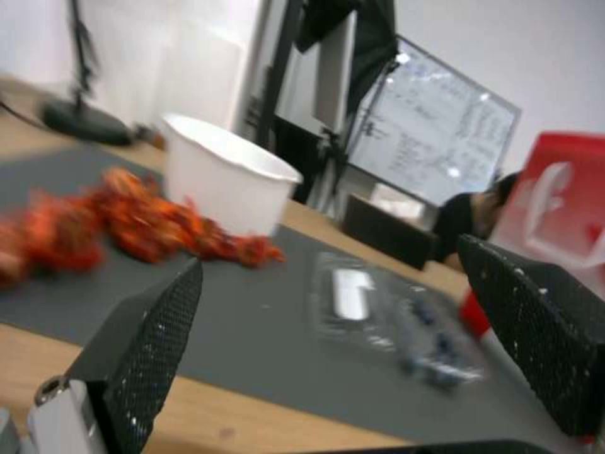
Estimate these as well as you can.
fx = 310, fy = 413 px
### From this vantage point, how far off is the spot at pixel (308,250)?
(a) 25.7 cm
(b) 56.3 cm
b

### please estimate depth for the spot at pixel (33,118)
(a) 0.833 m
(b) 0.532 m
b

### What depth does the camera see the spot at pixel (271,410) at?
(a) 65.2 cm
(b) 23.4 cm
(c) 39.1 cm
b

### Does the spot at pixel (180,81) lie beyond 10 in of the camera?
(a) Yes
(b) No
a

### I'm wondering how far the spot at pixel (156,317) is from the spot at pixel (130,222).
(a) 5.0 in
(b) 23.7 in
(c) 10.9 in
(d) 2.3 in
c

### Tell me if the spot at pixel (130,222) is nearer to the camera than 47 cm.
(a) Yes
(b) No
a

